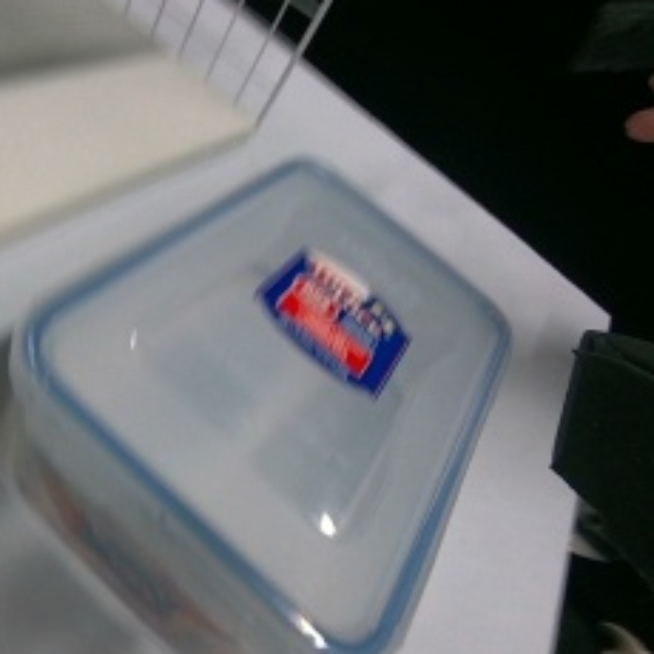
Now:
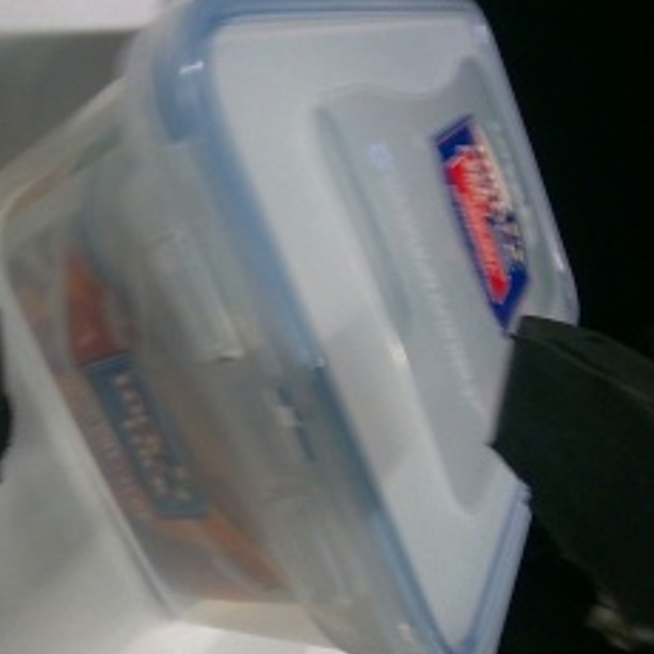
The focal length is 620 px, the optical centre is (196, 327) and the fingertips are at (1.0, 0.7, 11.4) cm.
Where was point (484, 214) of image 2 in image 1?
[331, 317]
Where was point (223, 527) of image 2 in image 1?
[188, 611]
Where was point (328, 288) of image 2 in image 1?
[166, 441]
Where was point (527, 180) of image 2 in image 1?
[398, 257]
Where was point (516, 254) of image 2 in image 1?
[378, 328]
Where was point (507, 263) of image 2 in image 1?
[366, 340]
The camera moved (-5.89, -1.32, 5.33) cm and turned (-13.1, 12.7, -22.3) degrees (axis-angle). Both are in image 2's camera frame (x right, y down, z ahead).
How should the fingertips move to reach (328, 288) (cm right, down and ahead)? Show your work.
Match in image 1: (166, 441)
Lens distortion: small
Without the rotation = (166, 441) rotated by (13.1, -12.7, 22.3) degrees = (14, 255)
Parallax in x = 14 − 328 = -314 px
Pixels from centre = 14 − 196 = -182 px
Depth = (focal length × move right − pixels from centre × move ahead) / parallax = (620 × (-5.89) − (-182) × 5.33) / (-314) = (-3651.8 − (-970.06)) / (-314) = -2681.74 / (-314) = 8.5 cm
Right of the camera = (x − centre x) × depth / focal length = (328 − 196) × 8.5 / 620 = 1.8 cm
Down from the camera = (y − centre y) × depth / focal length = (288 − 327) × 8.5 / 620 = -0.5 cm
From the fingertips = (right, down, depth) − fingertips = (1.8, -0.5, 8.5) − (1.0, 0.7, 11.4) = (0.8, -1.2, -2.9) cm
If I closed now, would that point be between the fingertips? no
